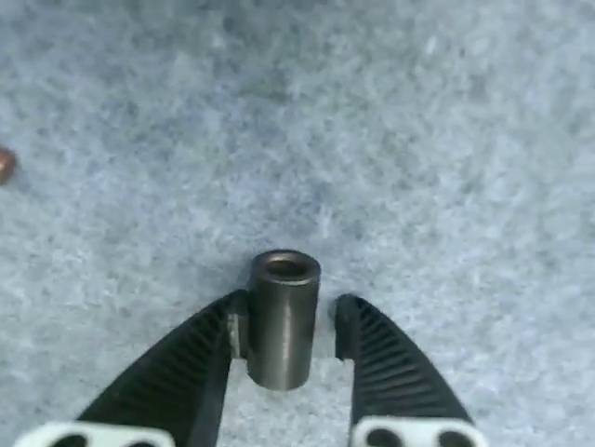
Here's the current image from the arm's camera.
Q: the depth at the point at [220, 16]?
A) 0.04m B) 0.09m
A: B
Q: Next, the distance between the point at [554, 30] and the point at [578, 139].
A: 0.03m
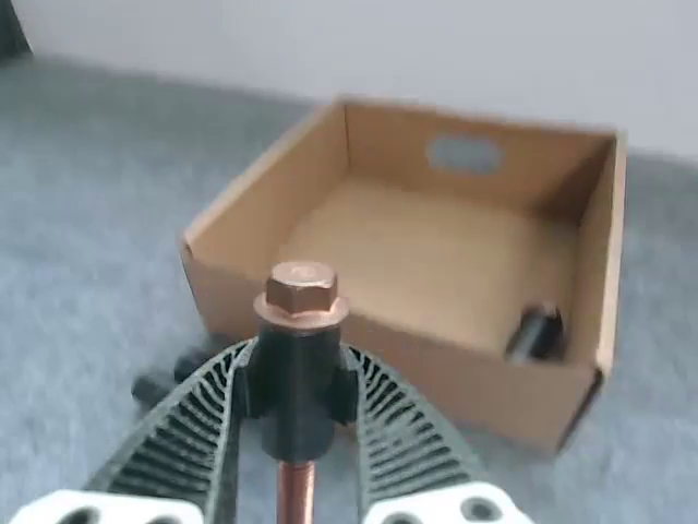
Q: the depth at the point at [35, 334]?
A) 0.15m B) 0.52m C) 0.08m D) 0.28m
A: D
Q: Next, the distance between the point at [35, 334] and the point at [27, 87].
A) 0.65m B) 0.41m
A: B
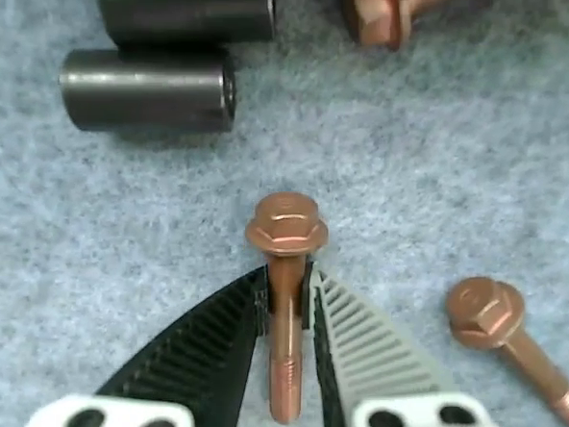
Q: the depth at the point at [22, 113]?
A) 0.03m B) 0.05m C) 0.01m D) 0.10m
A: D
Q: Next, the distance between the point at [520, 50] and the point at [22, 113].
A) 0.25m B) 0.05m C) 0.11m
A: C
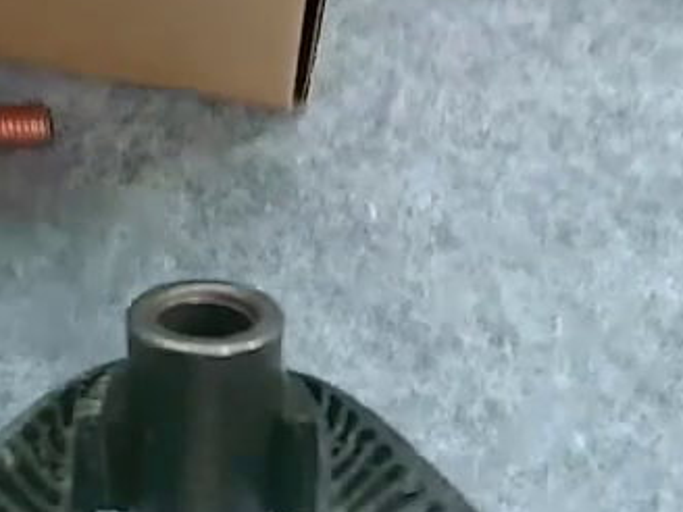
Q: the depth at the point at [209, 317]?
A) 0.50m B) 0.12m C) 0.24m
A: B
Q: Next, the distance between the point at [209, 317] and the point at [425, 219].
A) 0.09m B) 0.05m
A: A
